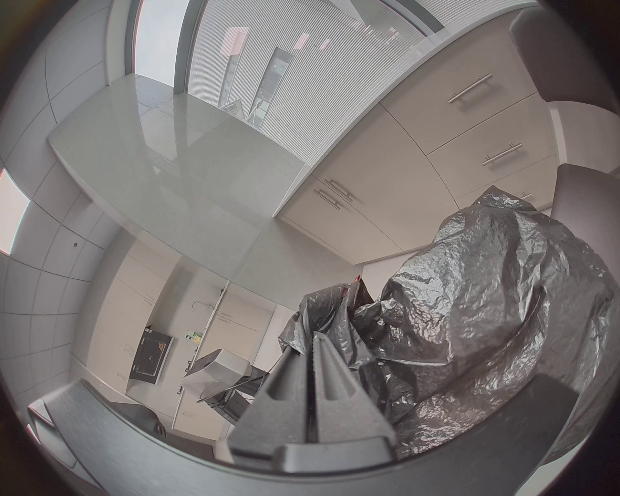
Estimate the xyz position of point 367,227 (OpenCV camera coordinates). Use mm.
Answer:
(300, -106, 823)

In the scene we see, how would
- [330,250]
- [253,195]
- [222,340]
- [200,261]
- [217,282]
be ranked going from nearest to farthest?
[200,261]
[253,195]
[330,250]
[222,340]
[217,282]

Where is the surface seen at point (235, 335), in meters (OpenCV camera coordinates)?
(-0.982, 1.166, 1.954)

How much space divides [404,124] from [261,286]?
907 mm

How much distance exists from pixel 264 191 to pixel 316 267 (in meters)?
0.581

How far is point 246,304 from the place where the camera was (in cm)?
214.5

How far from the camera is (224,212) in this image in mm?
843

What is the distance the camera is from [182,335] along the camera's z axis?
1.809 m

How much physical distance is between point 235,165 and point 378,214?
89.6 centimetres

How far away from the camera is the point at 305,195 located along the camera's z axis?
0.774 m

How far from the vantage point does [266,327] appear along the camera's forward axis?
218.8 centimetres

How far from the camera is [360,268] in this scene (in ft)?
4.127

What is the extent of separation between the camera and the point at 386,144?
44.7 centimetres

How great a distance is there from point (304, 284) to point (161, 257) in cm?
232.3

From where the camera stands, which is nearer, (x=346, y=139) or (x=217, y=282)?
(x=346, y=139)

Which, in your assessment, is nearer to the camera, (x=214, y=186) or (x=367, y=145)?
(x=367, y=145)

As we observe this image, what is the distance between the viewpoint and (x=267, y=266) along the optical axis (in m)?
0.897

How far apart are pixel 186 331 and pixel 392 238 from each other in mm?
2688

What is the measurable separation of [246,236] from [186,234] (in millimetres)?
312

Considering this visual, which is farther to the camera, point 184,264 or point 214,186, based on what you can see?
point 184,264

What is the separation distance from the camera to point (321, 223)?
0.928 meters

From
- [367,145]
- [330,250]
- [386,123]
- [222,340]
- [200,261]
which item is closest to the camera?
[386,123]

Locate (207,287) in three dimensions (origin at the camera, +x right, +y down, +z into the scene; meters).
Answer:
(-1.503, 0.577, 2.211)
